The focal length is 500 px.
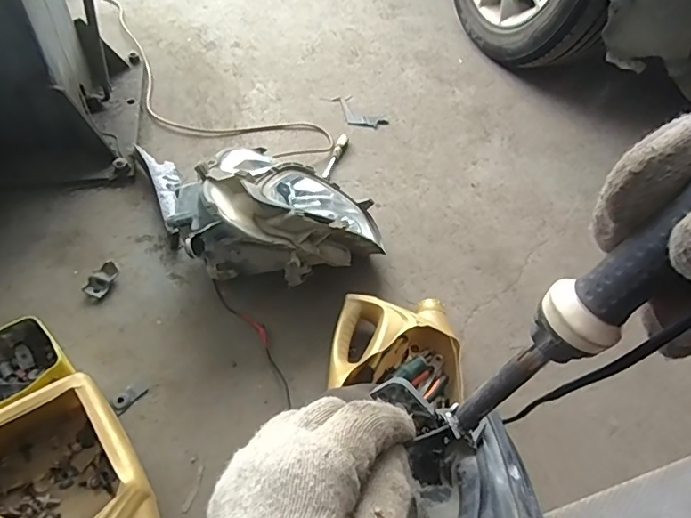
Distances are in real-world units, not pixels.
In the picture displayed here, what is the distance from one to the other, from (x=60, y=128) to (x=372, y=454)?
108.9 cm

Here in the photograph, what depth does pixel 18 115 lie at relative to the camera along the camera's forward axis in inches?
40.29

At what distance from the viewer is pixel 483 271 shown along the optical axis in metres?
1.01

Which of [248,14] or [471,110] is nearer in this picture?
[471,110]

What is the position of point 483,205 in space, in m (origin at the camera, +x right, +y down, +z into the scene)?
(0.312, -0.122, 1.141)

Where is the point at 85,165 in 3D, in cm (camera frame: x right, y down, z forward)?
(-56.5, -20.2, 109.1)

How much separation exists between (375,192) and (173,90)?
63.4 centimetres

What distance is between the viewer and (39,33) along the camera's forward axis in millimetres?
971

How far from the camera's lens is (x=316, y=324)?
3.005 feet

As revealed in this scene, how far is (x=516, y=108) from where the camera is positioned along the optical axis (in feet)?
4.59

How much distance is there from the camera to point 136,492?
637mm

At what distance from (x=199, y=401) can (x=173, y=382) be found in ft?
0.19

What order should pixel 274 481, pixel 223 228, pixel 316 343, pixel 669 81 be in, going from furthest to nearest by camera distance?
1. pixel 669 81
2. pixel 316 343
3. pixel 223 228
4. pixel 274 481

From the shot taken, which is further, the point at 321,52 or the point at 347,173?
the point at 321,52

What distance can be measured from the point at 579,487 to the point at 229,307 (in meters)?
0.65

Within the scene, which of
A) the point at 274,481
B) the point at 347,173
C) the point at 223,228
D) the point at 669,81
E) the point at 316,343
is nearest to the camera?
the point at 274,481

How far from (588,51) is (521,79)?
23.7 centimetres

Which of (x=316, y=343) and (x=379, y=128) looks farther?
(x=379, y=128)

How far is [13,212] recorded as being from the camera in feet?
3.40

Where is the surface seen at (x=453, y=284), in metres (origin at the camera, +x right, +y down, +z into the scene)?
(0.213, 0.050, 0.988)

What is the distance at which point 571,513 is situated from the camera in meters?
0.72

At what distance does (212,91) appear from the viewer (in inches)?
53.30

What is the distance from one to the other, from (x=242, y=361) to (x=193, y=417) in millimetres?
117
